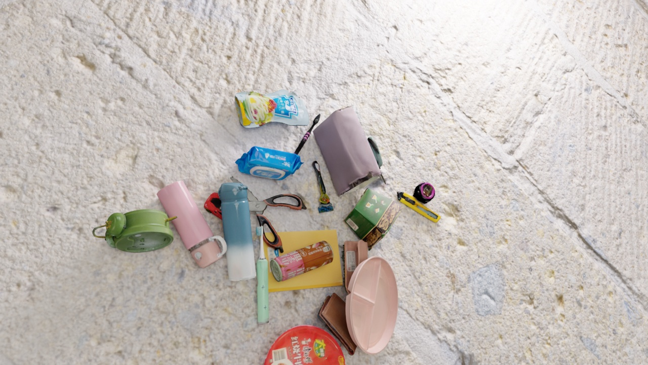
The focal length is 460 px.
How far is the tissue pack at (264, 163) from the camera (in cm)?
114.7
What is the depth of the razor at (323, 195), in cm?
122.4
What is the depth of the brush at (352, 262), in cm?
116.2
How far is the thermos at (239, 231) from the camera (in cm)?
105.1
